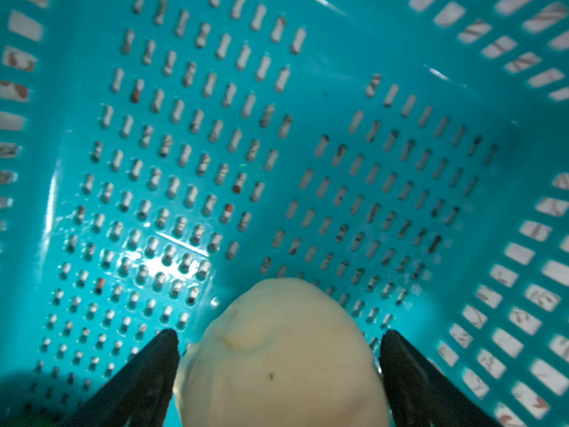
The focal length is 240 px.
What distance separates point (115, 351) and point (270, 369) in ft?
0.357

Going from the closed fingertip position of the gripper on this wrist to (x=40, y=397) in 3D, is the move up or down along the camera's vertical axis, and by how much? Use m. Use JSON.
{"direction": "down", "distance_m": 0.053}

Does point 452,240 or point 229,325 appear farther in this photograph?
point 452,240

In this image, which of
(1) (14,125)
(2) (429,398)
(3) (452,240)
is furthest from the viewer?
(3) (452,240)

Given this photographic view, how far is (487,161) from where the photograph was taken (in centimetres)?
11.2

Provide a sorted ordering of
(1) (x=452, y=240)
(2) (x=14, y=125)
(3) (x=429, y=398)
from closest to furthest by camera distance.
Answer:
1. (3) (x=429, y=398)
2. (2) (x=14, y=125)
3. (1) (x=452, y=240)

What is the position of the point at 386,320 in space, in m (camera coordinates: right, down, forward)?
(0.056, 0.055, 0.133)

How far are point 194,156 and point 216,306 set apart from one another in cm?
7.4

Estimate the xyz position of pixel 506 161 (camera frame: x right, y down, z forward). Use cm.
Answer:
(10.3, -2.3, 11.2)

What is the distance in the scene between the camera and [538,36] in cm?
7.6

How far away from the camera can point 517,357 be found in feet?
0.329

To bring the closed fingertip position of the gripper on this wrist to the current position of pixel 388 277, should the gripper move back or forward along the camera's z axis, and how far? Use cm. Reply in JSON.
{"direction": "forward", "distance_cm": 3.1}

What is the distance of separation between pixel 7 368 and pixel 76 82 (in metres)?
0.150

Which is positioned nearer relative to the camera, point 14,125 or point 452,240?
point 14,125

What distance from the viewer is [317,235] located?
0.120m

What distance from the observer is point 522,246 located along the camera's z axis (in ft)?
0.350

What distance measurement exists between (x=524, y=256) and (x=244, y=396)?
12.6cm

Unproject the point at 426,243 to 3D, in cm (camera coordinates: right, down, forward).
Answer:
(7.2, 1.4, 12.2)

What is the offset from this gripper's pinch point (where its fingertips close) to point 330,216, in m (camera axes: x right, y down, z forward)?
(0.025, -0.047, 0.022)

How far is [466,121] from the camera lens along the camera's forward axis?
107 millimetres

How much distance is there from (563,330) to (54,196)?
0.220 m

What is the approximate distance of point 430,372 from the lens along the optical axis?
0.072 m

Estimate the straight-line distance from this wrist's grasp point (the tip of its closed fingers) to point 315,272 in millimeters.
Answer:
40

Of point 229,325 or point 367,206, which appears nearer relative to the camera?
point 229,325

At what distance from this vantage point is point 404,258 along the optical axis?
126 mm

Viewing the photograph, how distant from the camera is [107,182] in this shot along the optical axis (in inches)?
4.37

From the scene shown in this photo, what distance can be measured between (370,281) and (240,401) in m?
0.081
